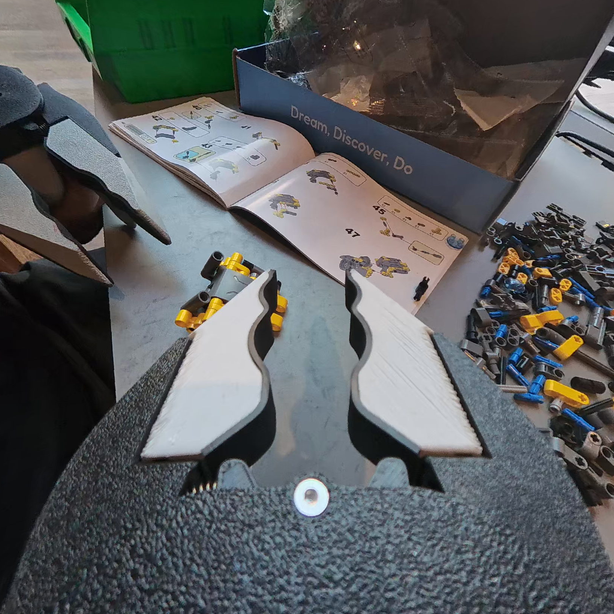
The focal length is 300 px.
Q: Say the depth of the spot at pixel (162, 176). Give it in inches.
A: 11.4 inches.
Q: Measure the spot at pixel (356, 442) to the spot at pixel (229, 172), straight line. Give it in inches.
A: 10.6 inches.
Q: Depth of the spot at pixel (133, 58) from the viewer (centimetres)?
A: 33.0 centimetres.
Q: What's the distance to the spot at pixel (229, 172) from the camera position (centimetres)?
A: 27.9 centimetres.
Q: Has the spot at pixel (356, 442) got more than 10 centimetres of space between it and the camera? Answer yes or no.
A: No.
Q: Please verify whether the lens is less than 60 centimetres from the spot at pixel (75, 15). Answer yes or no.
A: Yes.
